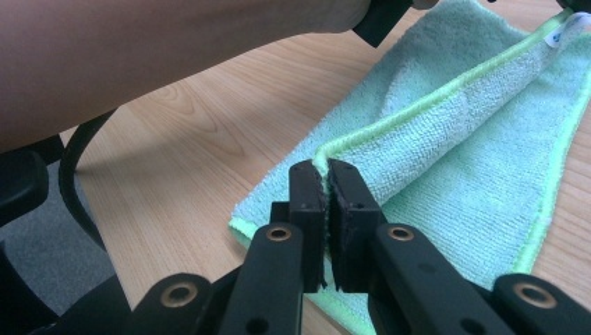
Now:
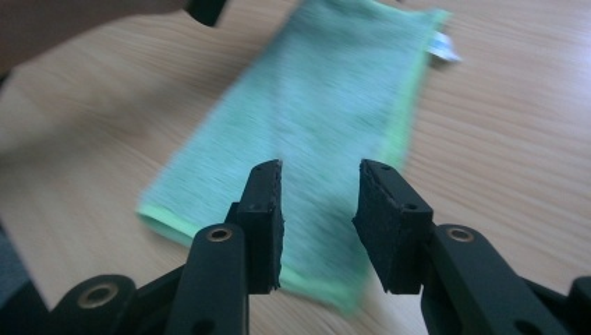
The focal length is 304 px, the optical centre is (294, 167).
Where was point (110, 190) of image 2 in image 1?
[207, 211]
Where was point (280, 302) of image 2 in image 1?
out of view
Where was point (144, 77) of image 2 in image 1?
[239, 89]
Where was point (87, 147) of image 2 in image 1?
[183, 158]
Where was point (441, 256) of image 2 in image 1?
on the gripper
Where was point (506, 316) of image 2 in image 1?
on the gripper
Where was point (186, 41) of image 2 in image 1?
[281, 53]
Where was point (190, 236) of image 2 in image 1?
hidden
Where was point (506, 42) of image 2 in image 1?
out of view
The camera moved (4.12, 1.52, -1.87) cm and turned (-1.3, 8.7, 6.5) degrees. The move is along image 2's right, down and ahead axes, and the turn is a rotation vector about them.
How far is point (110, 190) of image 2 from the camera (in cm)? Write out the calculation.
Same point in image 1: (207, 211)
Lens distortion: small
Without the rotation = (207, 211) rotated by (1.3, -8.7, -6.5) degrees = (160, 219)
Parallax in x = 160 - 110 = 50 px
Pixels from centre = 160 - 294 = -134 px
Depth = (focal length × move right - pixels from centre × move ahead) / parallax = (304 × 4.12 - (-134) × (-1.87)) / 50 = (1252.48 - 250.58) / 50 = 1001.9 / 50 = 20.0 cm
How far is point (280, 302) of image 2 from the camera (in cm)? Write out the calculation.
Same point in image 1: out of view, so can't triangulate
Estimated depth ≈ 13.0 cm
